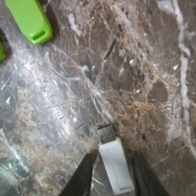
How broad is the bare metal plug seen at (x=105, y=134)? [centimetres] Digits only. 1.2
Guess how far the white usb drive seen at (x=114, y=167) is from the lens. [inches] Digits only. 3.6
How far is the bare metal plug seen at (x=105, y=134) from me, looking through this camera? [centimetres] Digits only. 9.4
